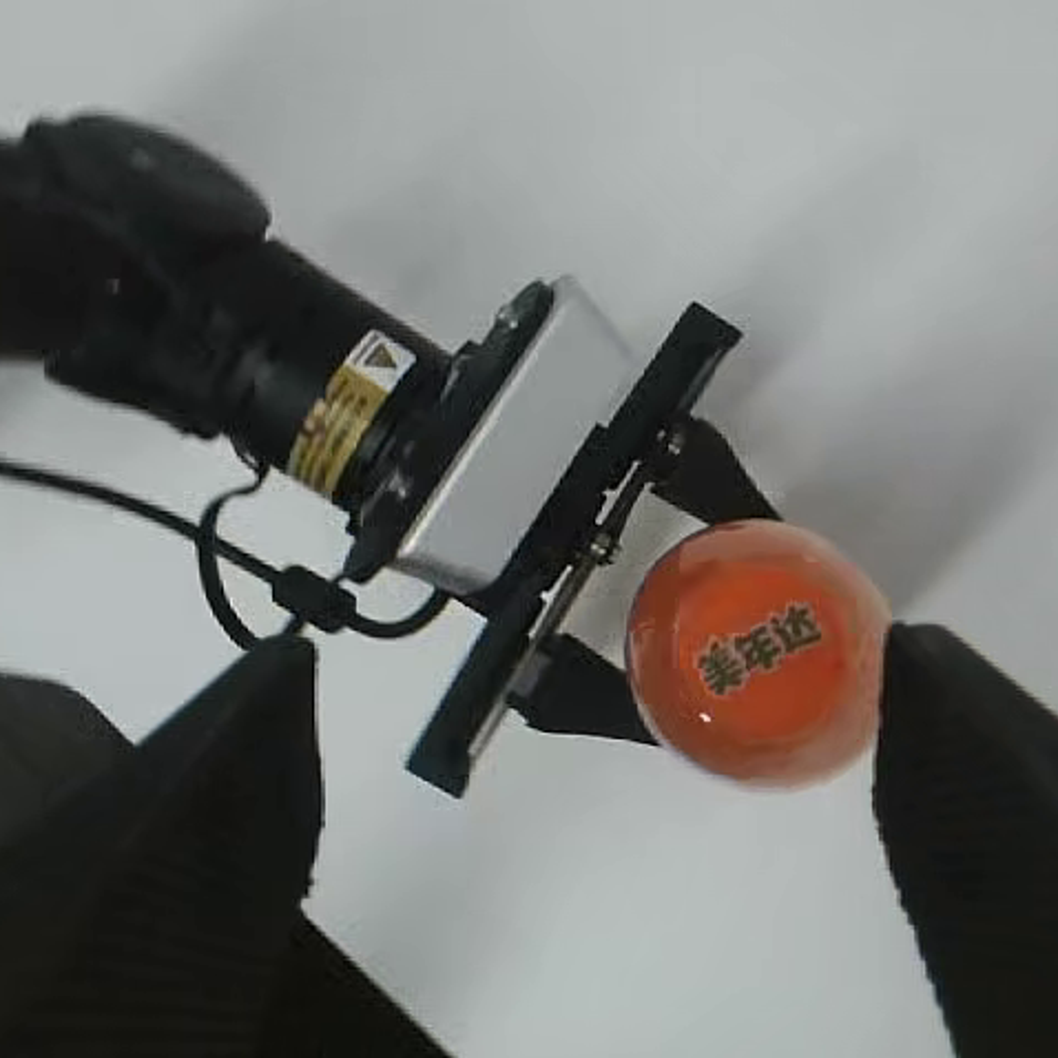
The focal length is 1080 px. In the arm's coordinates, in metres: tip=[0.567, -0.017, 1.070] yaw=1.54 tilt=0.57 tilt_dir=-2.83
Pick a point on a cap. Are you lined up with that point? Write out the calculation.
Cap: pixel (758, 651)
Going straight down, the gripper lands at: (678, 675)
Error right in the picture ≈ 0.014 m
Error up in the picture ≈ 0.004 m
Picture right, in the arm's axes = (cos(yaw), sin(yaw)) = (cos(1.54), sin(1.54)) = (0.031, 1.000)
Picture up, in the arm's axes = (-sin(yaw), cos(yaw)) = (-1.000, 0.031)
Move = error right · picture right + error up · picture up = 0.014 · (0.031, 1.000) + 0.004 · (-1.000, 0.031) = (-0.004, 0.014) m
Goal = tip + move = (0.567, -0.017) + (-0.004, 0.014) = (0.563, -0.003) m
Distance to move = √((-0.004)² + 0.014²) = 0.015 m
Lined up (within 0.02 m)? 0.015 < 0.02, so yes
